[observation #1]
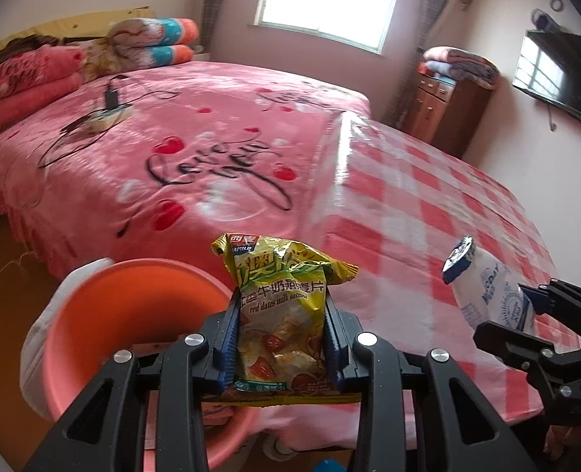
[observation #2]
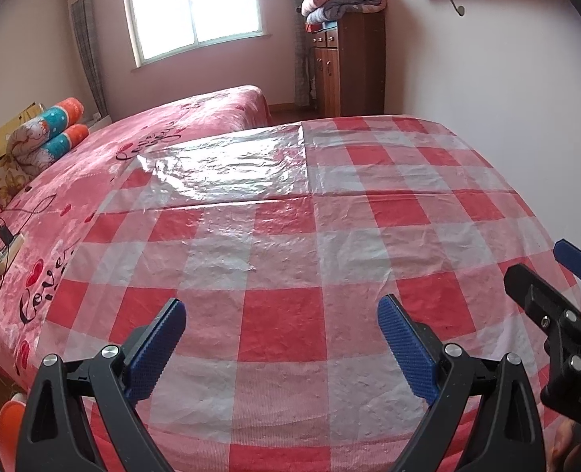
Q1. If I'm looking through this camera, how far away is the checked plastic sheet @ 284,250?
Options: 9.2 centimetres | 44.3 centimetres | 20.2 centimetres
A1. 20.2 centimetres

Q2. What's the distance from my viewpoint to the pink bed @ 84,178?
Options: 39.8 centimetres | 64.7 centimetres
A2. 64.7 centimetres

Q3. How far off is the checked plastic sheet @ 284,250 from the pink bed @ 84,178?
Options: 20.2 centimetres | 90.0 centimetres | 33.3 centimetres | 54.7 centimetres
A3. 90.0 centimetres

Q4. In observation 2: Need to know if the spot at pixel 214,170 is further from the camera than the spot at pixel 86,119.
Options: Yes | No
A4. No

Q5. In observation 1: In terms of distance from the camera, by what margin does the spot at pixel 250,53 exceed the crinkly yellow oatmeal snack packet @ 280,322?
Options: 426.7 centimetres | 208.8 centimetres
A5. 208.8 centimetres

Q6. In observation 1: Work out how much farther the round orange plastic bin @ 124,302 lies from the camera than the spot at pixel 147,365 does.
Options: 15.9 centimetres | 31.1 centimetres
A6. 15.9 centimetres

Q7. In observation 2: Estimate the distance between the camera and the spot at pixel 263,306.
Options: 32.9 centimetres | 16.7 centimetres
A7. 16.7 centimetres

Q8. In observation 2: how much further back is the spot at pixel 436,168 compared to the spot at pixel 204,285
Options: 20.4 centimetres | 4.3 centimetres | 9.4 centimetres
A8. 9.4 centimetres

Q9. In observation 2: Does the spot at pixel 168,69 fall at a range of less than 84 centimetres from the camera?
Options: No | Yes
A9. No

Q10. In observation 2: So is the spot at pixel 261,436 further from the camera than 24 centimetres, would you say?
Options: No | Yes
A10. No

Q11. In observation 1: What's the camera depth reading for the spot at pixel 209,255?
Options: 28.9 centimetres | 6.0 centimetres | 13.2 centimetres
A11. 28.9 centimetres

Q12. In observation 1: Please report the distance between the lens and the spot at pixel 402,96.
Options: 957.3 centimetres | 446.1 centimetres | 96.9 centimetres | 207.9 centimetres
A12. 207.9 centimetres

